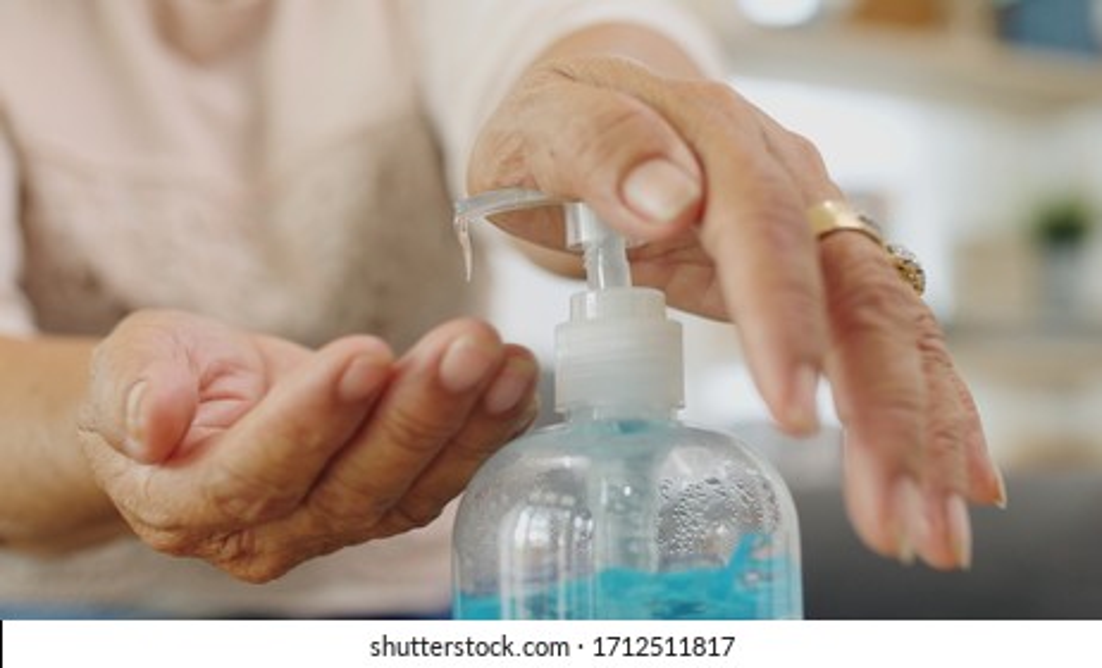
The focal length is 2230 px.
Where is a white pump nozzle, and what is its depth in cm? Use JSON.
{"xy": [599, 316], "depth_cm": 42.8}
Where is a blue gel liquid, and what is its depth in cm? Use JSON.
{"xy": [657, 595], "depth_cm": 41.7}
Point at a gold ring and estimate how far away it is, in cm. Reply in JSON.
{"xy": [871, 230], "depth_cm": 40.2}
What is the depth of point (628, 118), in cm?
40.1
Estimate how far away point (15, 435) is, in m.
0.550
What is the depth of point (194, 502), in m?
0.461
